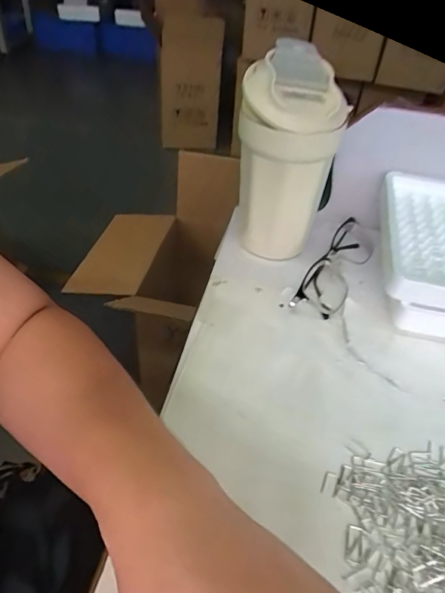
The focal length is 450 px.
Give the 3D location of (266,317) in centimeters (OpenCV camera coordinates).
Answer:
(3.9, 1.8, 39.1)

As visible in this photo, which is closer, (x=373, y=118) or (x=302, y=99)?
(x=302, y=99)

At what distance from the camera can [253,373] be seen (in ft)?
1.125

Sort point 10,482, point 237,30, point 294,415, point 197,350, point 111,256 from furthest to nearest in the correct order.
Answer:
point 237,30
point 111,256
point 10,482
point 197,350
point 294,415

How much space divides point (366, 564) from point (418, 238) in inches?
10.49

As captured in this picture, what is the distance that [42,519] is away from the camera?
0.378 m

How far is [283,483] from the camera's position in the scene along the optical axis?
278 mm

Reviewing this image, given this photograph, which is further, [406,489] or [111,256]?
[111,256]

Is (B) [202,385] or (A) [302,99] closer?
(B) [202,385]

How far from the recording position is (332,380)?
1.123 ft

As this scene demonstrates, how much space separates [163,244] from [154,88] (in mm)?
1901

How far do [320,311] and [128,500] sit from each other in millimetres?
245

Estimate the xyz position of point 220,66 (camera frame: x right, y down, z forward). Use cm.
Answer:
(-0.8, -94.8, 184.3)

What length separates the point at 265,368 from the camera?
0.347 meters

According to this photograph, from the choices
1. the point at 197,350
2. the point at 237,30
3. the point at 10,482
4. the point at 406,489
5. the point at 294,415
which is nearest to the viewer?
the point at 406,489

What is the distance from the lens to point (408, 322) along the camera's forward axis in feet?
1.216

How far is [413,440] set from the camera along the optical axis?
11.97 inches

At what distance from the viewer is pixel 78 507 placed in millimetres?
388

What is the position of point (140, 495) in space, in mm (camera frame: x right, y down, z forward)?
(-34, 84, 188)

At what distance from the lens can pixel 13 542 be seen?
36.3 cm

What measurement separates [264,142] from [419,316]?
7.49 inches

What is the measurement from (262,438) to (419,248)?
0.219 metres

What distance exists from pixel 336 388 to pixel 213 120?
188.7cm
